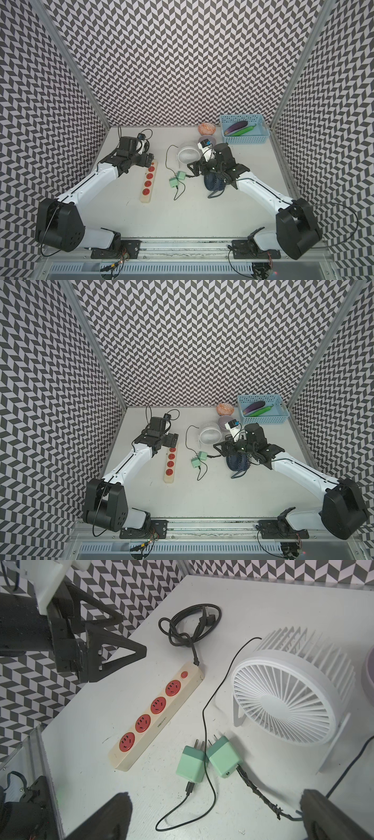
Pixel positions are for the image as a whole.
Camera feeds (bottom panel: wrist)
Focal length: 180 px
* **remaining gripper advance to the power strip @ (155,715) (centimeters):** 23.8
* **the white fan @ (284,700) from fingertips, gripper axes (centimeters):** 8.3 to the right, 0.2 up, 10.2 forward
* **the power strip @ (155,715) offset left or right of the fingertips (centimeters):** 9.9 to the left
